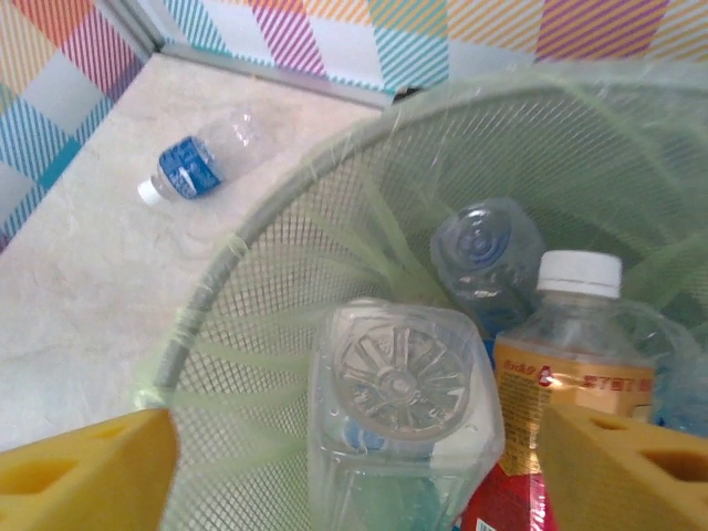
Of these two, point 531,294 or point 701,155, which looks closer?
point 701,155

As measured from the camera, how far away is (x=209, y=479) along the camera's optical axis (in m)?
0.14

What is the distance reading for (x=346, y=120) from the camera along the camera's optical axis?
0.53m

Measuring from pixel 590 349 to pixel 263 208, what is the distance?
13.2 cm

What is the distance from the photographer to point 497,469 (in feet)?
0.55

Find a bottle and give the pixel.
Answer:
(404, 387)

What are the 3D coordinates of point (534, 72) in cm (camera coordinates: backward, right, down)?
(-15.1, 6.5, -6.8)

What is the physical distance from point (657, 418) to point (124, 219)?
57.9cm

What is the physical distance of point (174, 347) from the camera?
0.15 m

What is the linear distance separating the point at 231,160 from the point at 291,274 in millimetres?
393

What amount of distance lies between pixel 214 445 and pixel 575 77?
175 mm

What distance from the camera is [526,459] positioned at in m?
0.16

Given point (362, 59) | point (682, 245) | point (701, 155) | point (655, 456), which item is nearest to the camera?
point (655, 456)

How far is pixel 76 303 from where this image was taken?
526 millimetres

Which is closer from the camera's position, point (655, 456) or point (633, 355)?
point (655, 456)

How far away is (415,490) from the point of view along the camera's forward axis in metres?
0.15

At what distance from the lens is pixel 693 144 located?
0.465ft

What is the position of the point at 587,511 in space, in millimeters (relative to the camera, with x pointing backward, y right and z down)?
(-75, 42, 43)
